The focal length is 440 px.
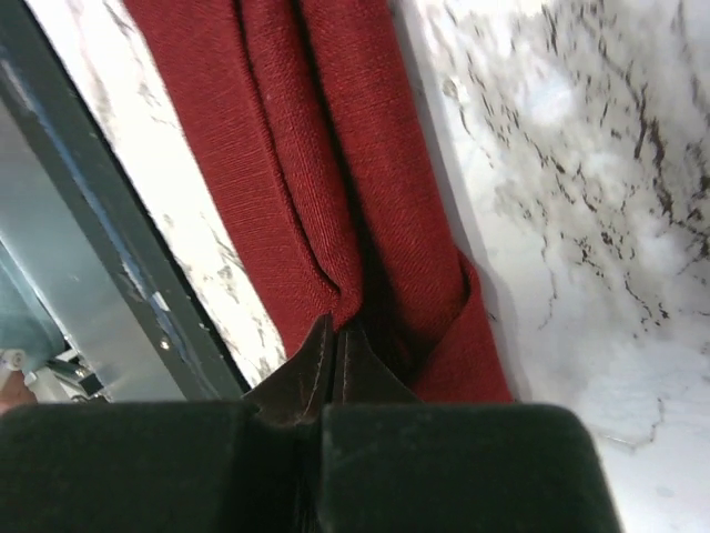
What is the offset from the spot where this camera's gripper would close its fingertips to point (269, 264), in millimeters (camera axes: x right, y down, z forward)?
(-26, -21, 10)

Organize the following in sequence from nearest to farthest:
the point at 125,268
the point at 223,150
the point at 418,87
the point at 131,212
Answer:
the point at 418,87 < the point at 223,150 < the point at 131,212 < the point at 125,268

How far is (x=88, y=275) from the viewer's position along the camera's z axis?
422mm

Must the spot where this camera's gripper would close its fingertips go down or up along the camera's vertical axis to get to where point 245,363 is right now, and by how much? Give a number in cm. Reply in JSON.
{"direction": "down", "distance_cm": 4.1}

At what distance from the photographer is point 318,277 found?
0.14 meters

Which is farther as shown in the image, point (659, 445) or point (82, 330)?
point (82, 330)

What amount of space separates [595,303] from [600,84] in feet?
0.17

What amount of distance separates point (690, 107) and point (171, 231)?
0.24 m

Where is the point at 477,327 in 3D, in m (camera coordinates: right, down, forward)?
(0.034, 0.017, 0.125)

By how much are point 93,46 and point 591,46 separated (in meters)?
0.22

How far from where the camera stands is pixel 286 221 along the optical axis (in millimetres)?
139

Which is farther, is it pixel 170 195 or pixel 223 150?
pixel 170 195

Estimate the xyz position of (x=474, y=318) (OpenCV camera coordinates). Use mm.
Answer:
(33, 14, 124)

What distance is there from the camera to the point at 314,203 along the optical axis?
0.12 metres

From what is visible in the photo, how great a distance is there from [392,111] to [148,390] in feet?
1.61

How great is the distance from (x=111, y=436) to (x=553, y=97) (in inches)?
3.92

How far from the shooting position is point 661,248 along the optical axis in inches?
3.70

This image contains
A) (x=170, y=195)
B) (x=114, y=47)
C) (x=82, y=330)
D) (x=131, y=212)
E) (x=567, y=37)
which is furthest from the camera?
(x=82, y=330)

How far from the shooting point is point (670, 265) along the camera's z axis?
3.72 inches

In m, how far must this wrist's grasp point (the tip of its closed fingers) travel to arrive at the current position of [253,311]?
0.10

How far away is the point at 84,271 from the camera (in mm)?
424

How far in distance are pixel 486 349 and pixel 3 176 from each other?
1.758 feet

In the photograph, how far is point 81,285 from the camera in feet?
1.51

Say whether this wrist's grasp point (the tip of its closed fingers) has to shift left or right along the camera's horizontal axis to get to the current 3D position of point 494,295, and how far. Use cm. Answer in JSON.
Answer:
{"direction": "right", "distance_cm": 4.6}

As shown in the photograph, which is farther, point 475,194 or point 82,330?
point 82,330

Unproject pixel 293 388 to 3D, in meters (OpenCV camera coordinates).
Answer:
(-0.013, 0.024, 0.086)

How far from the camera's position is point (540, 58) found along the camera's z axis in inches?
3.60
